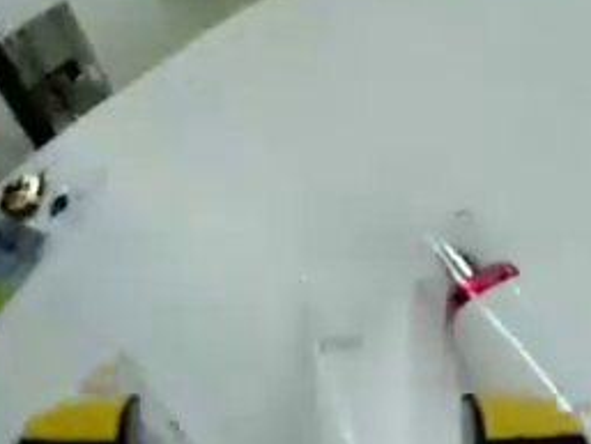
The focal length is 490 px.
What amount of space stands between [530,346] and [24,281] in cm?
34.5

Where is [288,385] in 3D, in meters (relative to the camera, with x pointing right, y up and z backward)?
(-0.004, -0.080, -0.228)

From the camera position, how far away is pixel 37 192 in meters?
0.41

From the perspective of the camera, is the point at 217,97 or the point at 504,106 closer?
the point at 504,106

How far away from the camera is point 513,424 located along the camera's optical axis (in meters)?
0.09

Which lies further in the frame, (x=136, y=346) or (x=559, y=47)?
(x=559, y=47)

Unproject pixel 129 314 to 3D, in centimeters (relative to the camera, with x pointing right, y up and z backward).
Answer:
(-10.3, -5.8, -28.5)

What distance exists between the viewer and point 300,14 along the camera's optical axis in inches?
20.81

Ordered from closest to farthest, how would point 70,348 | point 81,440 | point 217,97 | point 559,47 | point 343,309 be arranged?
point 81,440, point 343,309, point 70,348, point 559,47, point 217,97

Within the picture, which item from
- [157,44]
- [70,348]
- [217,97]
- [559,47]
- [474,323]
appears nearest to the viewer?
[474,323]

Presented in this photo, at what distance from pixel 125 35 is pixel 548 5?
1787 mm

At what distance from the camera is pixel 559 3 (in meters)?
0.41

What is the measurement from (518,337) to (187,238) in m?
0.22

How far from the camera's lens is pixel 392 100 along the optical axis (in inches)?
14.40

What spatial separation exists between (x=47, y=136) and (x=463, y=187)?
2.400 feet

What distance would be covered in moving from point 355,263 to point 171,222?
0.459 ft

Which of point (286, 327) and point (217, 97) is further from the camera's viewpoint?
point (217, 97)

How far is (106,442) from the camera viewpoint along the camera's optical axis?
86 mm

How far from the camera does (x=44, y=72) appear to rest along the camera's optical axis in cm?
191.5

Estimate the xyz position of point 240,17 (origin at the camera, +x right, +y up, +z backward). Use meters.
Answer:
(-0.072, 0.261, -0.575)

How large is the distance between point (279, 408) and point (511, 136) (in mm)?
229

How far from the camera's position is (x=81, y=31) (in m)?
1.67

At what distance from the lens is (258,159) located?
357 mm
